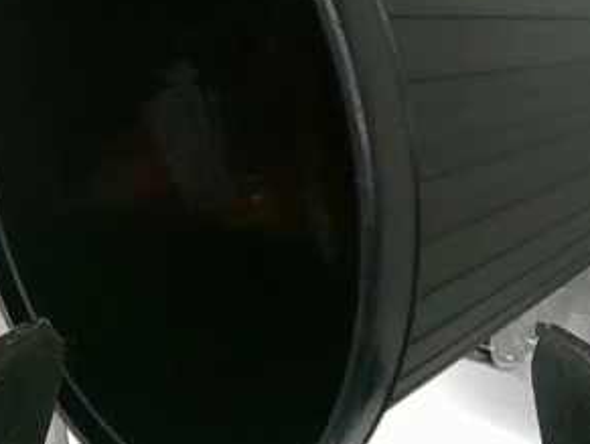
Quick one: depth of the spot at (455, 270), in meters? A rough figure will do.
Around 0.22 m
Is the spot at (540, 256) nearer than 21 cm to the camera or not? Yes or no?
No
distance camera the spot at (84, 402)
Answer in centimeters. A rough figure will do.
Around 33 cm
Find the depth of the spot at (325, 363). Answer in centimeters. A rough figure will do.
Around 34 cm
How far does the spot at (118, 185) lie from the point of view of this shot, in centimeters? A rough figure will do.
Around 37 cm
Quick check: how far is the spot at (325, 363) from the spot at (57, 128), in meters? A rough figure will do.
Around 0.16 m
